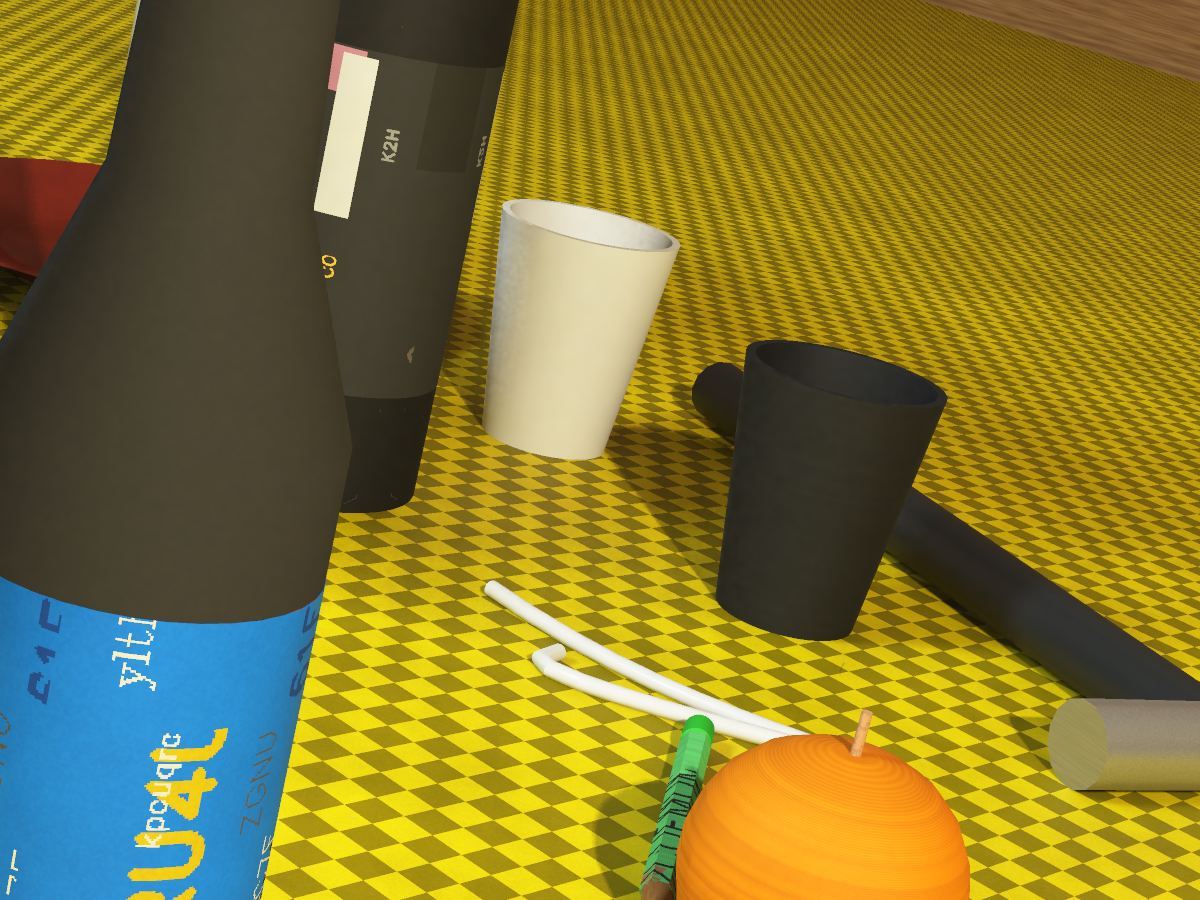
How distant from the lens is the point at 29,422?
0.35m

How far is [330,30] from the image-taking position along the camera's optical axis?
0.36m

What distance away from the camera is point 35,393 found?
1.166 feet

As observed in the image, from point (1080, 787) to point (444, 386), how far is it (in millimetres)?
354

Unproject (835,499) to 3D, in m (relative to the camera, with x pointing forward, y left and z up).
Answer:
(0.740, -0.073, -0.015)

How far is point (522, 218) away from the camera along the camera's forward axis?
0.90 metres

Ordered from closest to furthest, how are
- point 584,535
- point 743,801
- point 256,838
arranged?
point 256,838, point 743,801, point 584,535

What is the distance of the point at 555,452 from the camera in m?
0.89

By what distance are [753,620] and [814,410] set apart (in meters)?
0.07

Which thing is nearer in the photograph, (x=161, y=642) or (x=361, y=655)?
(x=161, y=642)

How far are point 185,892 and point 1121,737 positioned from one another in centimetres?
37.1

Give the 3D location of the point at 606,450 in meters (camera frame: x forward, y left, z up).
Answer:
(0.914, -0.002, 0.000)

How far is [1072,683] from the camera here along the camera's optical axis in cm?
76.2

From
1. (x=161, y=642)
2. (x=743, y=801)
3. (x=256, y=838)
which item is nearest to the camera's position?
(x=161, y=642)

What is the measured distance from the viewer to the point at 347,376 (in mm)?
761

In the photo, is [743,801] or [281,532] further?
[743,801]

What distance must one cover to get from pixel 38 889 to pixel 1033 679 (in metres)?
0.46

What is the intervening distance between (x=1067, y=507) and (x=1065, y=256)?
2.121ft

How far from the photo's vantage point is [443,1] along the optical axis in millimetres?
729

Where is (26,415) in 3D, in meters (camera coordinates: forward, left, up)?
(0.355, 0.086, 0.005)

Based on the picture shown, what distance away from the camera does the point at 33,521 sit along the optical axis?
0.36m

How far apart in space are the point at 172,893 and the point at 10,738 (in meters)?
0.04
